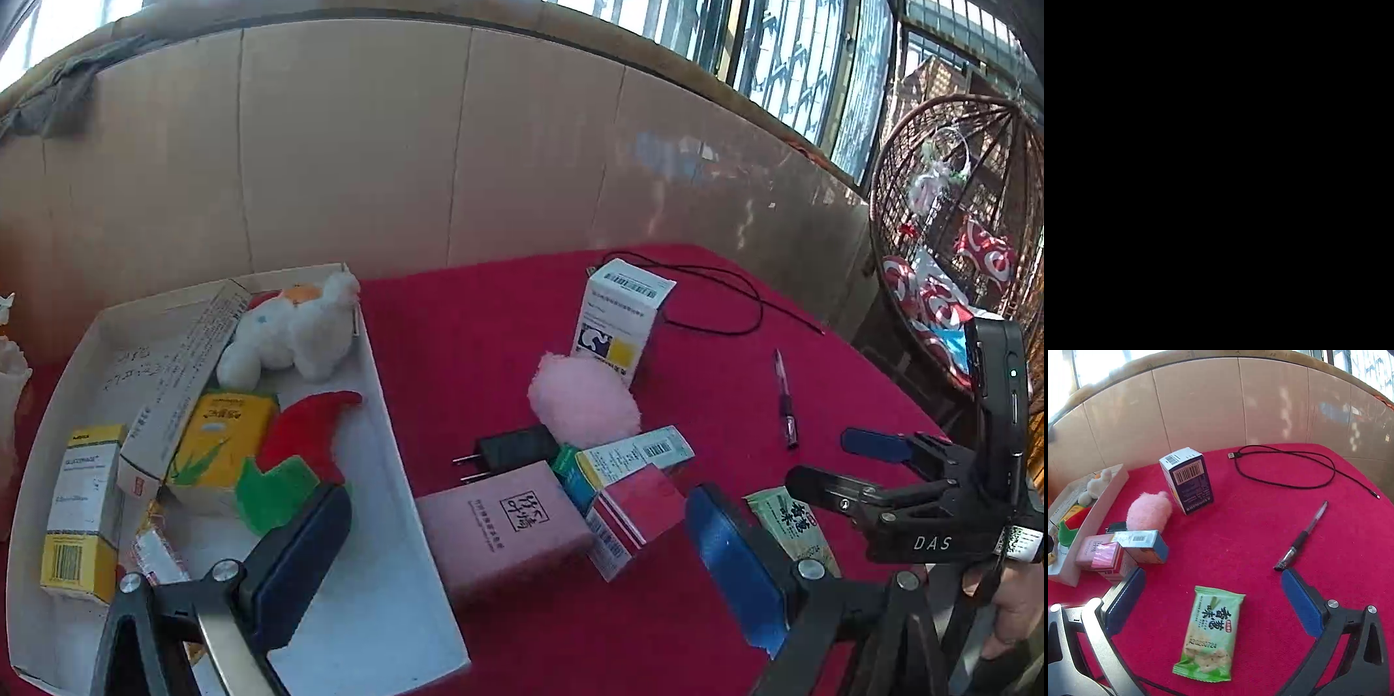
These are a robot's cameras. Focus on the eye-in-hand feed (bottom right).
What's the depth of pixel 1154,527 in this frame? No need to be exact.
About 8 in.

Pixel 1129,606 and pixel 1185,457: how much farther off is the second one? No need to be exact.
About 5 in.

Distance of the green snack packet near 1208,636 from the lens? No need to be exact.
5 in or so.

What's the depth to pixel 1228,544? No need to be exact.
Roughly 8 in.

